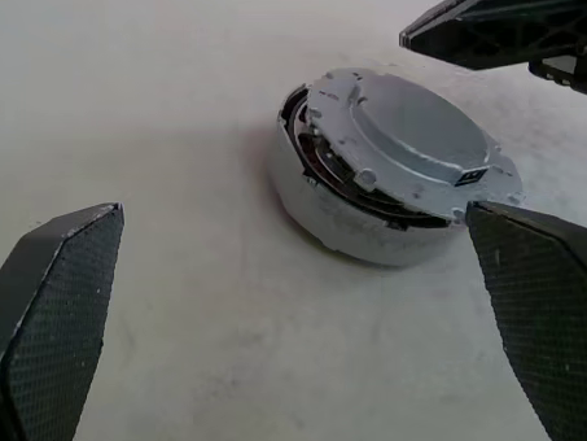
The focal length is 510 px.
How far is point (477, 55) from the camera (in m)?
0.201
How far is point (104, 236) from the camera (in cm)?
9.1
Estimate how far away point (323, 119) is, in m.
0.196
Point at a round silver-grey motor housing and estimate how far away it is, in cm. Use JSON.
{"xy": [381, 164], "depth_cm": 18.6}
